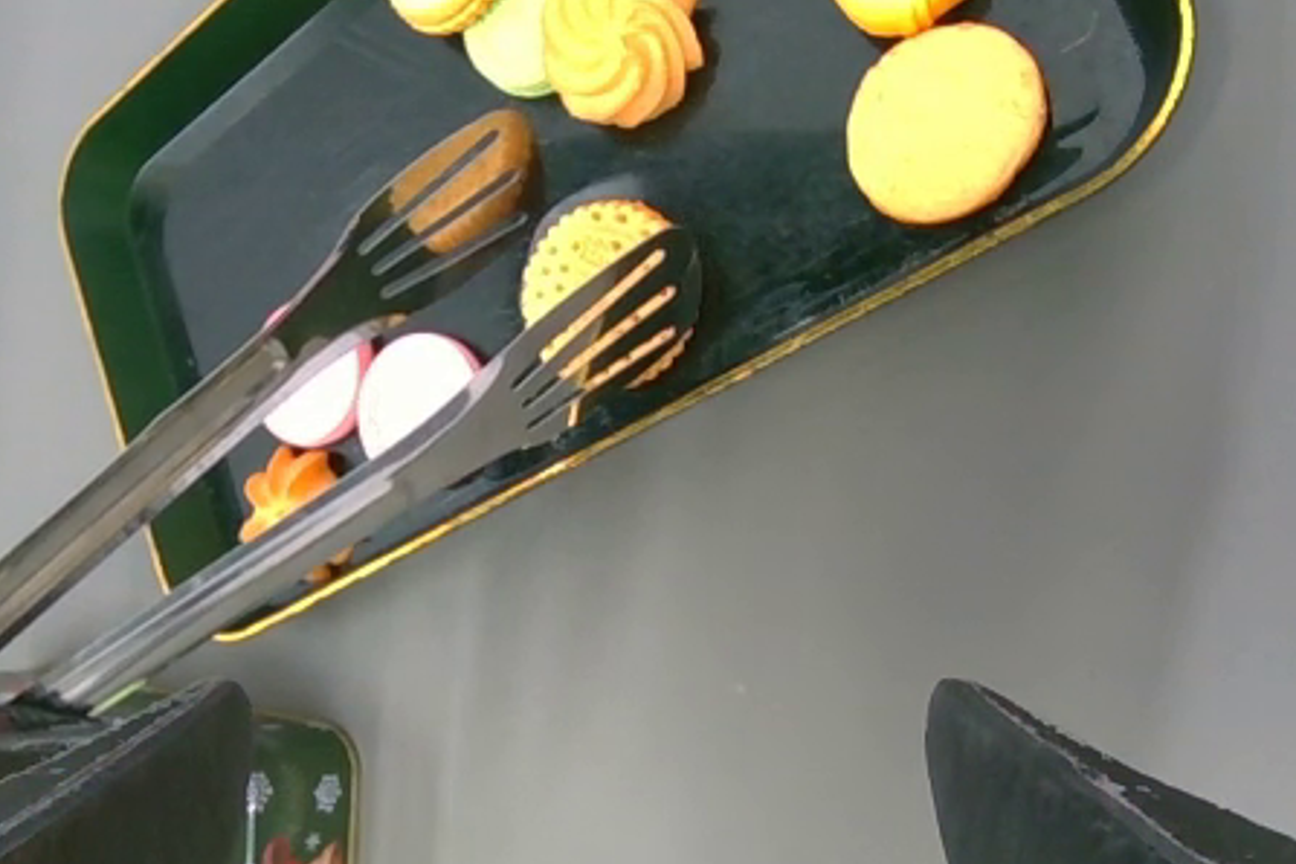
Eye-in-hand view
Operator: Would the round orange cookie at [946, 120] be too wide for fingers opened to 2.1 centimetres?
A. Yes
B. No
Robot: A.
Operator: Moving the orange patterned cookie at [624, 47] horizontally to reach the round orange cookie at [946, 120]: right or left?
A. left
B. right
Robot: B.
